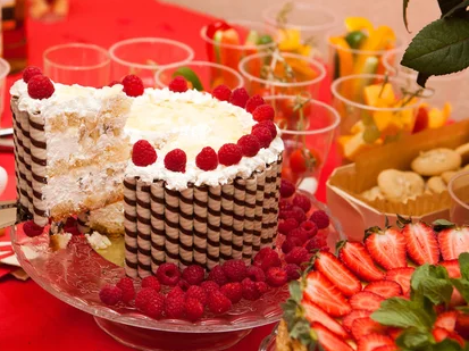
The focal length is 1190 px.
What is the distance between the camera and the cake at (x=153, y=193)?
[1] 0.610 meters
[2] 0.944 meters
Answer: [2] 0.944 meters
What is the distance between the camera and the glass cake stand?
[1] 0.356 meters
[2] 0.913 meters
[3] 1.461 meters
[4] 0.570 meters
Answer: [2] 0.913 meters
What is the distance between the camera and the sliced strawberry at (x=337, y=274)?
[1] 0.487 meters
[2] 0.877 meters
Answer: [2] 0.877 meters
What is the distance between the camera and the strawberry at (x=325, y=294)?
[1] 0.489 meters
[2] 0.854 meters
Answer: [2] 0.854 meters
